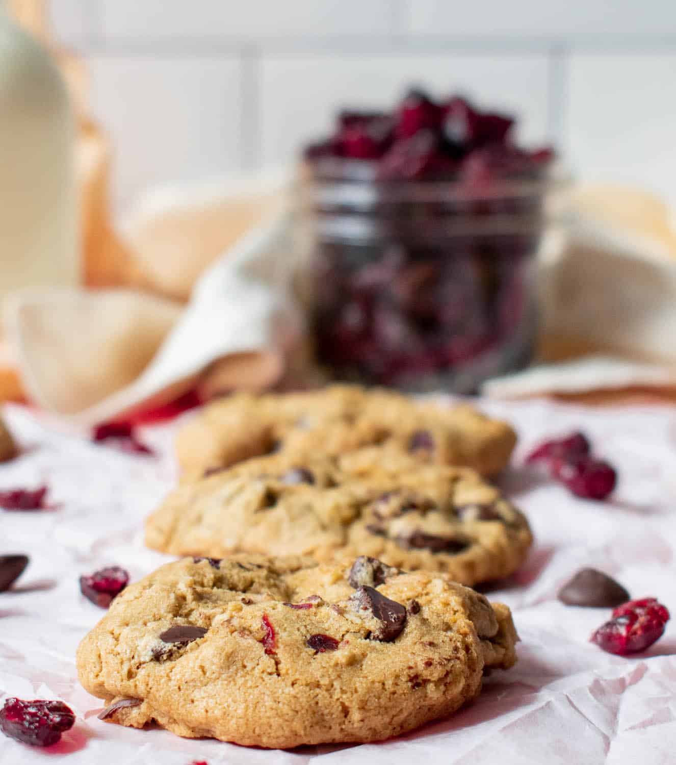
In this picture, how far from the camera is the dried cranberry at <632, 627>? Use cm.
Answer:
27.1 cm
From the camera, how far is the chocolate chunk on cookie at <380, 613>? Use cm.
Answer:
25.4 cm
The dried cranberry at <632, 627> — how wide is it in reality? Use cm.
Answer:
0.9 cm
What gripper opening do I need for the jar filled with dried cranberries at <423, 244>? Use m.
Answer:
0.085 m
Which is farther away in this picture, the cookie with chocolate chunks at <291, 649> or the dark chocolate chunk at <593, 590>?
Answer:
the dark chocolate chunk
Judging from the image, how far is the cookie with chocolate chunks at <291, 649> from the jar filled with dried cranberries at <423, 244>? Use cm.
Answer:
20.6 cm
